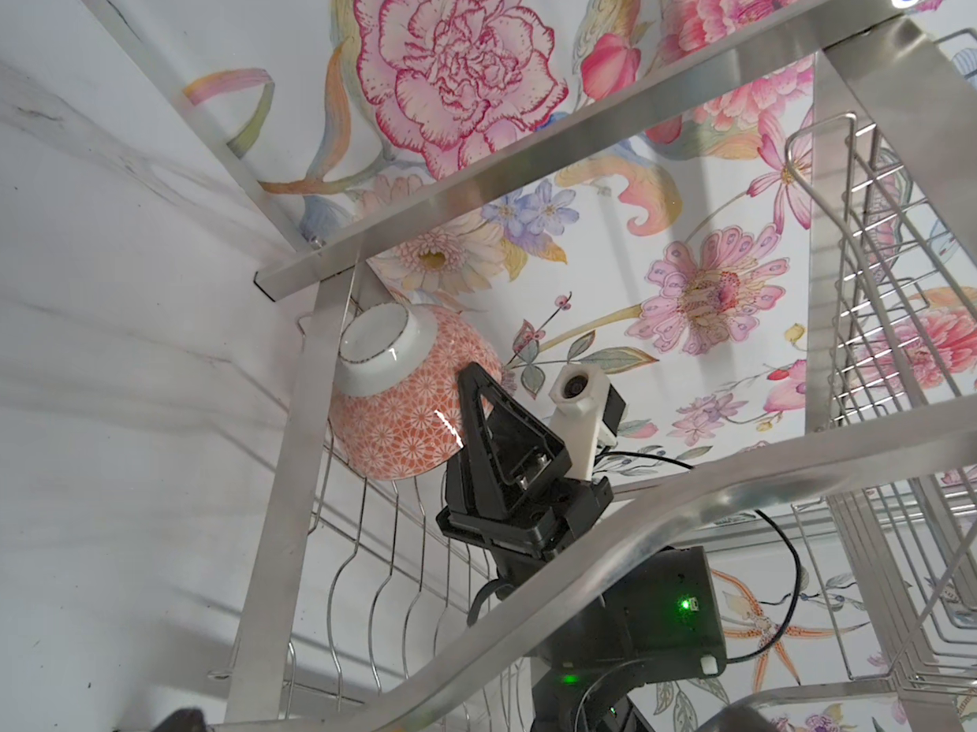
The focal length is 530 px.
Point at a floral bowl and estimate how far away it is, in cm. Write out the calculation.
Pixel: (396, 414)
Edge pixels: (352, 469), (449, 311)
Apparent size = √((449 − 352)² + (469 − 311)²) = 185 px
Actual size ≈ 10.4 cm
Depth = focal length × actual size ÷ apparent size = 530 × 10.4 ÷ 185 = 29.8 cm
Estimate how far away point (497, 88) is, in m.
0.363
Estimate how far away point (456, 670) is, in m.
0.163
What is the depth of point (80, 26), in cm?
28.0
